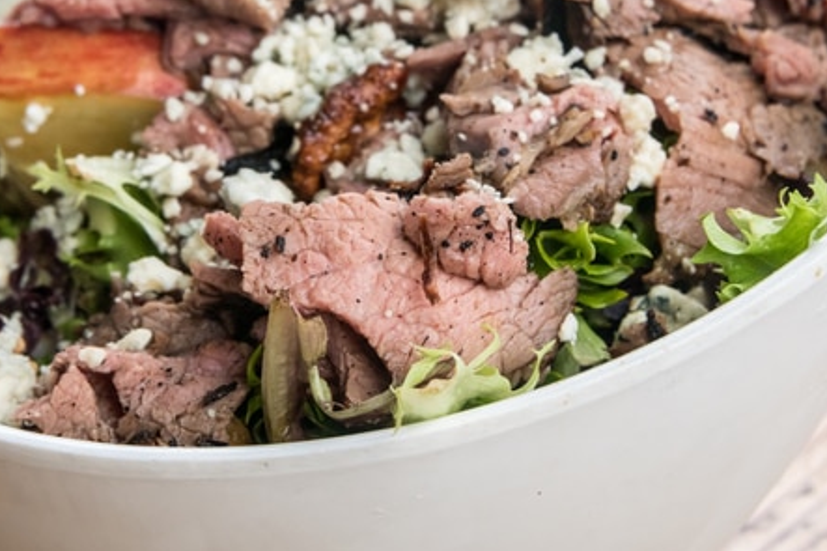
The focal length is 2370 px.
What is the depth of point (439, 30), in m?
0.449
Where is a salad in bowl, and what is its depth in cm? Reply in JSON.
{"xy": [344, 159], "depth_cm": 43.4}
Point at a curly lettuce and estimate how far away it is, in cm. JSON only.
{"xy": [777, 232], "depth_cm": 38.7}
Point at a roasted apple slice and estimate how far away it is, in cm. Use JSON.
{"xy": [19, 94], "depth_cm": 46.6}
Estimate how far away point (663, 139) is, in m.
0.429
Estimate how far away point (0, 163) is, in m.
0.465
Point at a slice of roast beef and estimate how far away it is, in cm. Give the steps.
Pixel: (396, 279)
Edges: (206, 226), (560, 324)
Apparent size = √((560 - 206)² + (324 - 226)²) = 367 px
Physical size ≈ 6.0 cm
Depth = focal length × physical size / apparent size = 2370 × 6.0 / 367 = 38.7 cm
